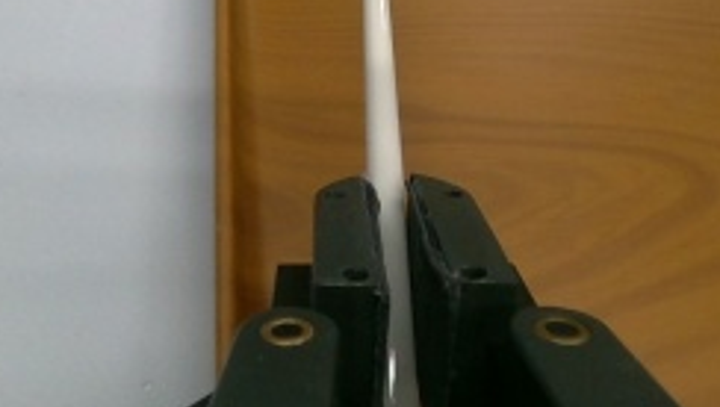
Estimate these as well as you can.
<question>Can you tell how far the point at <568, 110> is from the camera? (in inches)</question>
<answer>7 in</answer>
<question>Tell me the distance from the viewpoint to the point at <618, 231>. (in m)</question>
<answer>0.15 m</answer>
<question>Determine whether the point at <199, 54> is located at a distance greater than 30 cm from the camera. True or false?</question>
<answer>false</answer>
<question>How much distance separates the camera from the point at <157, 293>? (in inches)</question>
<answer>5 in</answer>
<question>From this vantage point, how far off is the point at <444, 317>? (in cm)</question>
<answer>8 cm</answer>
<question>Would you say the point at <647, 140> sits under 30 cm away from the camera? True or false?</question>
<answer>true</answer>
